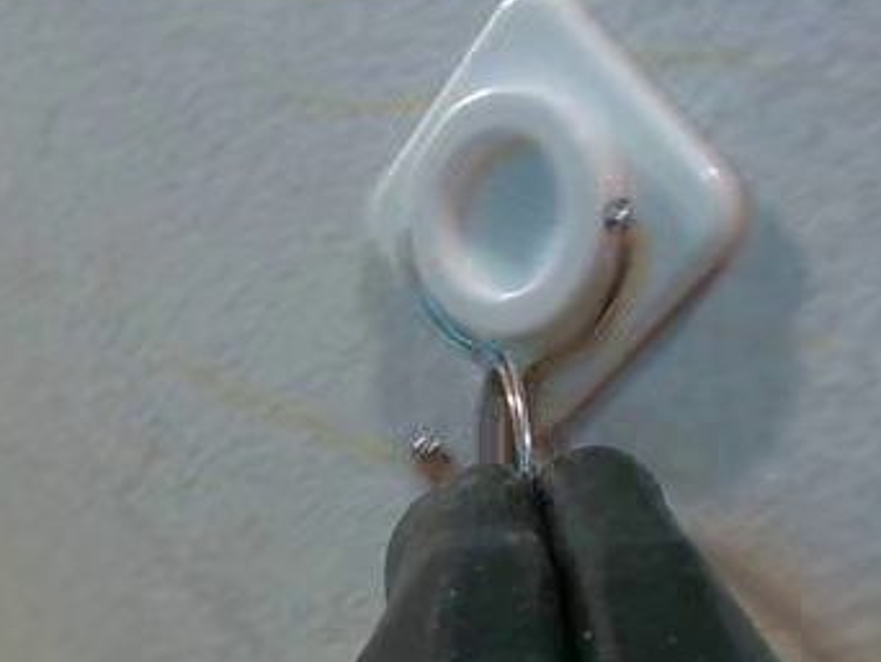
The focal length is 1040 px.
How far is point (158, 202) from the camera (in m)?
0.19
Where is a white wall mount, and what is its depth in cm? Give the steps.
Position in the image: (549, 130)
Edge pixels: (433, 313), (658, 94)
Apparent size = √((658 - 433)² + (313 - 94)²) = 314 px
Physical size ≈ 4.0 cm
Distance from the camera = focal length × physical size / apparent size = 1040 × 4.0 / 314 = 13.2 cm
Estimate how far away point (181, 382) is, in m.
0.20
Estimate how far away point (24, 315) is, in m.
0.23
